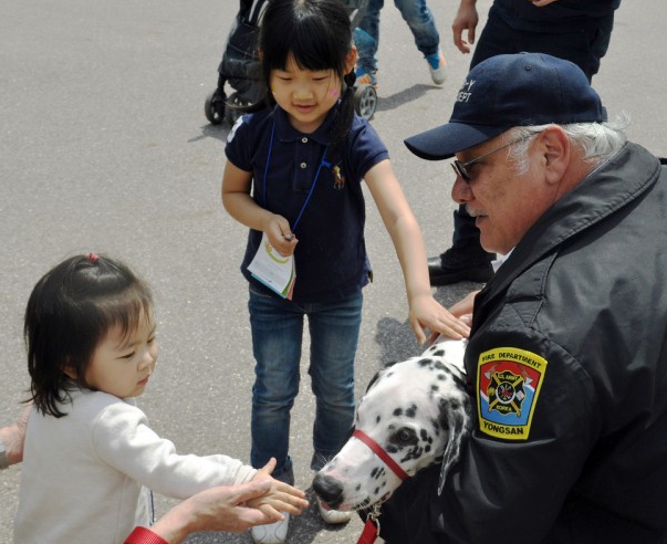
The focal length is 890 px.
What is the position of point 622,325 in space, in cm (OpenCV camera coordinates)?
(59, 11, 182)

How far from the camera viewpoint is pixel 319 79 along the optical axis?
286cm

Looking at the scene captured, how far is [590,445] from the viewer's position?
1.86 metres

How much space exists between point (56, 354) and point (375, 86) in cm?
558

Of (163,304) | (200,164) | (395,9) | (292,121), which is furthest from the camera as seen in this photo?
(395,9)

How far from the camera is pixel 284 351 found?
315cm

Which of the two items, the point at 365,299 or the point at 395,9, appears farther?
the point at 395,9

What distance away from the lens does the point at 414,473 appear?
2184mm

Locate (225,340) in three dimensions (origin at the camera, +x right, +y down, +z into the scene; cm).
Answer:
(-53, 34, 436)

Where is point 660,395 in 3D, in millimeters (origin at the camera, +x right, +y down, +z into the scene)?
(684, 258, 1846)

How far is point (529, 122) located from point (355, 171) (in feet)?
3.02

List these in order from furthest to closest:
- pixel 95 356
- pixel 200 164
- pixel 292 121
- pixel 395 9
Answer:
pixel 395 9, pixel 200 164, pixel 292 121, pixel 95 356

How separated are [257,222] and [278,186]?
14cm

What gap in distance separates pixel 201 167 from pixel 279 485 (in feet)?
13.7

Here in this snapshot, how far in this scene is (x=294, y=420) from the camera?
3837 millimetres

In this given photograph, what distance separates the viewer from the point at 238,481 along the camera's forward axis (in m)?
2.30

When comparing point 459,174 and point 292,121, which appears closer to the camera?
point 459,174

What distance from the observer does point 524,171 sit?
84.6 inches

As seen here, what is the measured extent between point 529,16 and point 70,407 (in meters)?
3.07

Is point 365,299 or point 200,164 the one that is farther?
point 200,164

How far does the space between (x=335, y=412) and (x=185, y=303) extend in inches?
62.5

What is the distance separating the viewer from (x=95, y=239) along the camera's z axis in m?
5.26

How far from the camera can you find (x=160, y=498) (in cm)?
337
